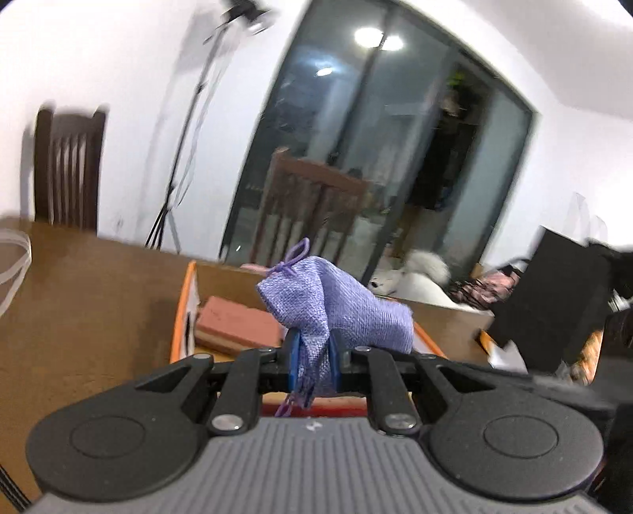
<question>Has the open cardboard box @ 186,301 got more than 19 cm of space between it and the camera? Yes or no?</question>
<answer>yes</answer>
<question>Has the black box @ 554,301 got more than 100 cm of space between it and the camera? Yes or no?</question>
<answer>no</answer>
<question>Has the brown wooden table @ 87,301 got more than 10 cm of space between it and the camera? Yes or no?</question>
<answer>yes</answer>
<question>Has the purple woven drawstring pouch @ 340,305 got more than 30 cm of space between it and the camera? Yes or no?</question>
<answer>no</answer>
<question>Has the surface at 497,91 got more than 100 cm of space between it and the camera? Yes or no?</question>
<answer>yes</answer>
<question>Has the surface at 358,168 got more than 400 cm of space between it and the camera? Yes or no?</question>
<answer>no</answer>
